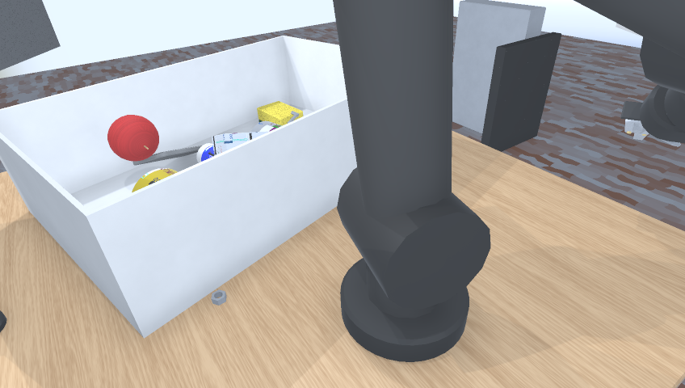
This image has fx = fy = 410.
**Question:** depth from camera for the phone located at (169, 154)
A rough figure will do. Write numbers in words.
**Answer:** Sixty-eight centimetres

**Question:** depth from camera for the sponge located at (277, 113)
A rough figure will do. Write numbers in words.
**Answer:** Ninety centimetres

**Question:** depth from camera for the nut located at (219, 300)
A rough figure will do. Write numbers in words.
**Answer:** Forty-nine centimetres

**Question:** depth from camera for the surface at (674, 164)
A rough figure will do. Write numbers in words.
**Answer:** Two hundred fourteen centimetres

**Question:** depth from camera for the surface at (167, 353)
A rough figure will do. Write numbers in words.
**Answer:** Forty-four centimetres

**Question:** depth from camera for the surface at (340, 115)
A rough figure will do. Write numbers in words.
**Answer:** Fifty-nine centimetres

